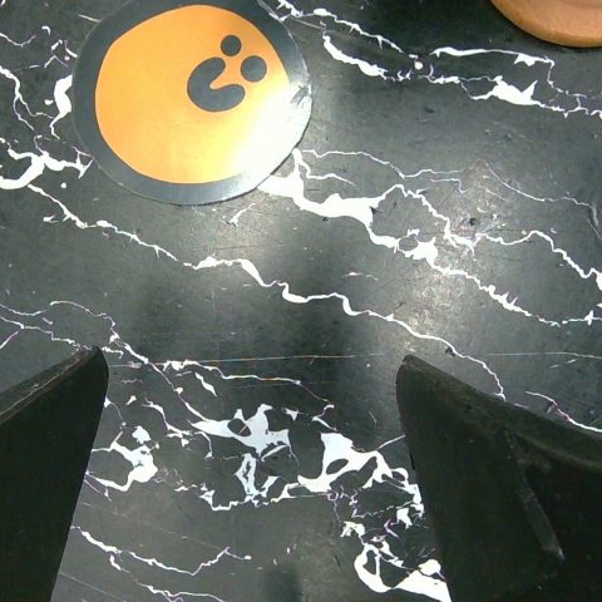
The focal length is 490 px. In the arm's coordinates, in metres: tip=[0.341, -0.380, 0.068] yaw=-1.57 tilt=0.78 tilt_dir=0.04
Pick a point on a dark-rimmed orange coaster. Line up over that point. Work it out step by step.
Dark-rimmed orange coaster: pixel (192, 90)
Spot straight below the gripper: (255, 339)
Error right in the picture ~ -0.024 m
Error up in the picture ~ 0.096 m
Picture right, in the arm's axes = (cos(yaw), sin(yaw)) = (cos(-1.57), sin(-1.57)) = (0.001, -1.000)
Picture up, in the arm's axes = (-sin(yaw), cos(yaw)) = (1.000, 0.001)
Move = error right * picture right + error up * picture up = -0.024 * (0.001, -1.000) + 0.096 * (1.000, 0.001) = (0.096, 0.024) m
Target = tip + move = (0.341, -0.380) + (0.096, 0.024) = (0.437, -0.356) m
Length of the move = sqrt(0.096**2 + 0.024**2) = 0.099 m
Lined up already (within 0.02 m)? 0.099 >= 0.02, so no
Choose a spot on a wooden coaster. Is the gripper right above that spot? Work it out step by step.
Wooden coaster: pixel (559, 21)
Spot straight below the gripper: (255, 339)
Error right in the picture ~ 0.108 m
Error up in the picture ~ 0.115 m
Picture right, in the arm's axes = (cos(yaw), sin(yaw)) = (cos(-1.57), sin(-1.57)) = (0.001, -1.000)
Picture up, in the arm's axes = (-sin(yaw), cos(yaw)) = (1.000, 0.001)
Move = error right * picture right + error up * picture up = 0.108 * (0.001, -1.000) + 0.115 * (1.000, 0.001) = (0.115, -0.108) m
Target = tip + move = (0.341, -0.380) + (0.115, -0.108) = (0.456, -0.488) m
Length of the move = sqrt(0.115**2 + (-0.108)**2) = 0.158 m
Lined up (within 0.02 m)? 0.158 >= 0.02, so no
